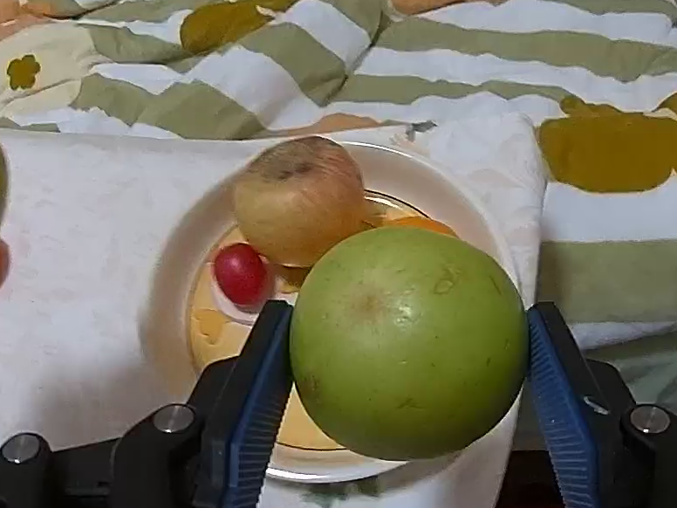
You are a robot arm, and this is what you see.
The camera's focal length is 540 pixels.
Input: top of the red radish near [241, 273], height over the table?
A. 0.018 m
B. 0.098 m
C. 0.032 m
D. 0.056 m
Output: C.
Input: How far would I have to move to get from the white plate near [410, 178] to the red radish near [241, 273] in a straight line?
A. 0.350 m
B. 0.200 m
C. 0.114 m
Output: C.
